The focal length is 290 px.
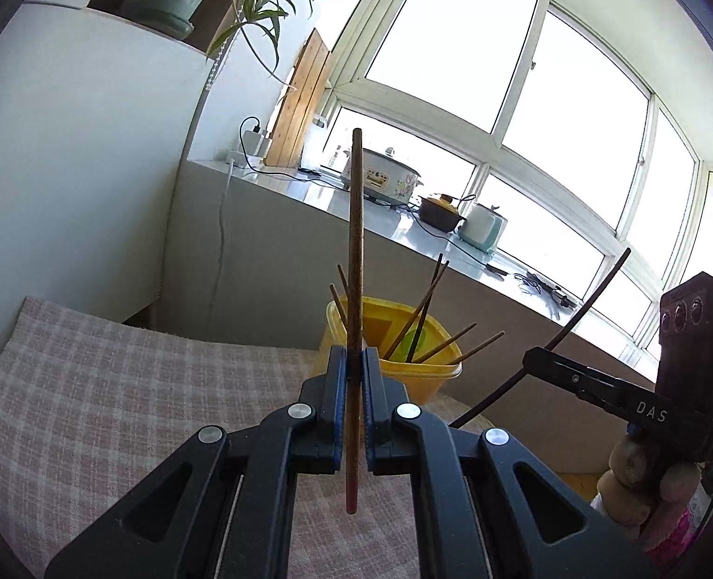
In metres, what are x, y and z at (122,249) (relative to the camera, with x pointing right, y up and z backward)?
(-0.396, 0.066, -0.369)

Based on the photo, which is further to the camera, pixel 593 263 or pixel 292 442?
pixel 593 263

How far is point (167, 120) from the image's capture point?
1.085 feet

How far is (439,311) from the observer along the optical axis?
467mm

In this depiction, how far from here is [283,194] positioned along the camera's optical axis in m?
0.431

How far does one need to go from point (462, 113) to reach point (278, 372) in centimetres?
115.8

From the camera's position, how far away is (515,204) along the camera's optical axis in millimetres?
1088

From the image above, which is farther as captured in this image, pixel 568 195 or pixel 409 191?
pixel 568 195

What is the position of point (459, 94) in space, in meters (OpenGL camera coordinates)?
(0.428, 0.795, -0.933)

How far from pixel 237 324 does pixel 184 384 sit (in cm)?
26.2

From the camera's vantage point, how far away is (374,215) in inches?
24.03

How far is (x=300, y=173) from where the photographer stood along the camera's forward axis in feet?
2.742

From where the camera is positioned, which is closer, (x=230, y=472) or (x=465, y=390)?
(x=230, y=472)

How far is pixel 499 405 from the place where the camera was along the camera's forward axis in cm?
51.3

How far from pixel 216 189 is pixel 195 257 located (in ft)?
0.451

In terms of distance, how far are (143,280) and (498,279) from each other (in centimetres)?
72.1

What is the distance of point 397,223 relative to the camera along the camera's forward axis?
62.7 cm
